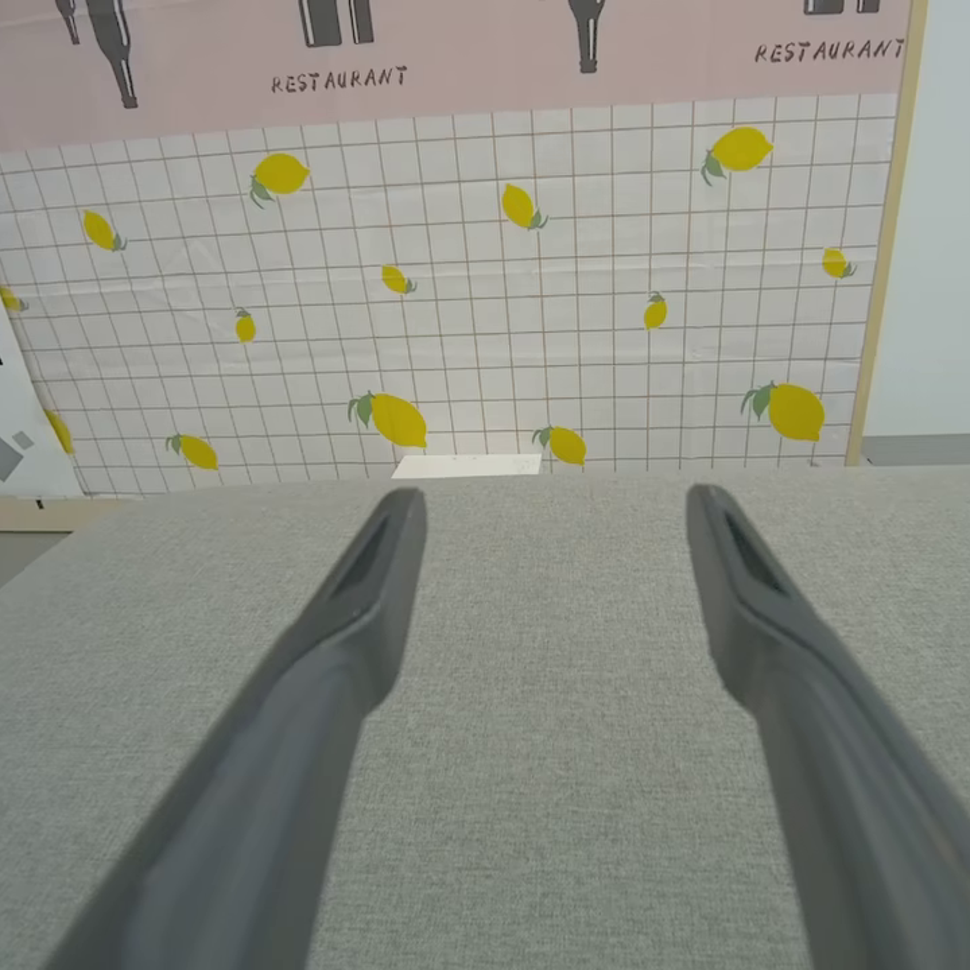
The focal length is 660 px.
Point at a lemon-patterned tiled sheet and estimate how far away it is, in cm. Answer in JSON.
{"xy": [330, 298], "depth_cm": 93.0}
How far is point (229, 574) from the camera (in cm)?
38.5
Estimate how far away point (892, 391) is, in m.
1.090
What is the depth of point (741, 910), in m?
0.198
